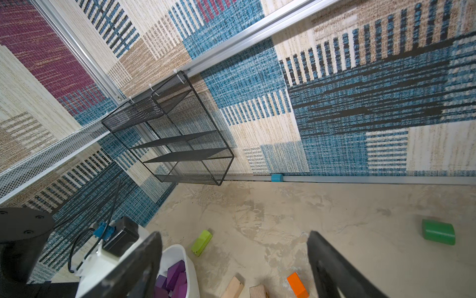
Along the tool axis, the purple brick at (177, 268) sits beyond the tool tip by 0.187m.
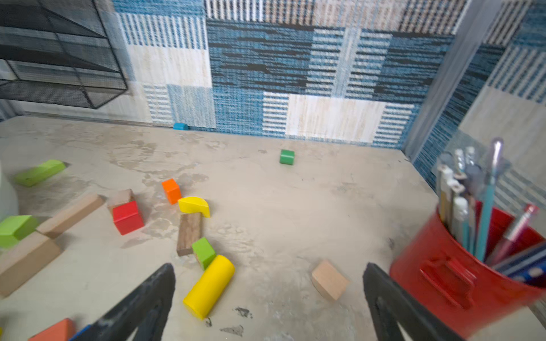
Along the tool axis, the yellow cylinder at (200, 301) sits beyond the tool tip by 0.059m.
